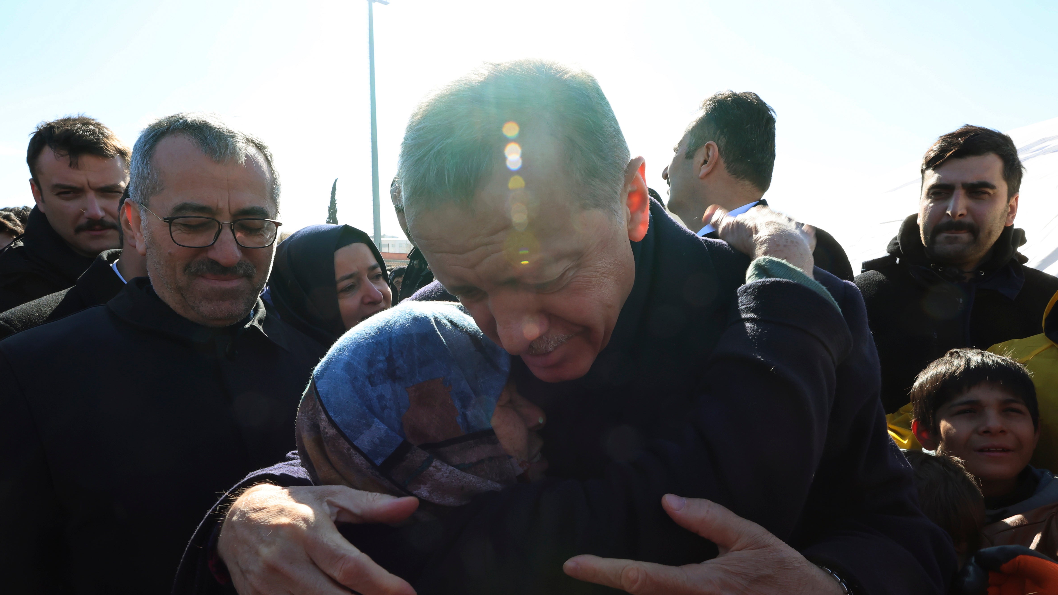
Q1. If you stretched a string from the spot at (531, 382) straight to the man with short dark hair at (955, 265), how long would it be?
A1. The direct distance between the spot at (531, 382) and the man with short dark hair at (955, 265) works out to 1231mm.

Q2. If you stretched a string from the spot at (44, 409) straight to the spot at (146, 306), how long would it be?
A2. The direct distance between the spot at (44, 409) and the spot at (146, 306) works out to 167mm.

Q3. More than 2000mm between the camera and the spot at (29, 414)?
A3. no

Q4. Figure out whether the man with short dark hair at (955, 265) or the spot at (44, 409) is nearer the camera.
A4. Between the spot at (44, 409) and the man with short dark hair at (955, 265), the one that comes first in depth is the spot at (44, 409).

Q5. Tell me how far into the scene the spot at (146, 306) sits, measured from the camera.
A5. In camera coordinates, the spot at (146, 306) has a depth of 974mm.

Q6. Guess how far the spot at (531, 382) is from the lens.
A6. The camera is separated from the spot at (531, 382) by 574mm.

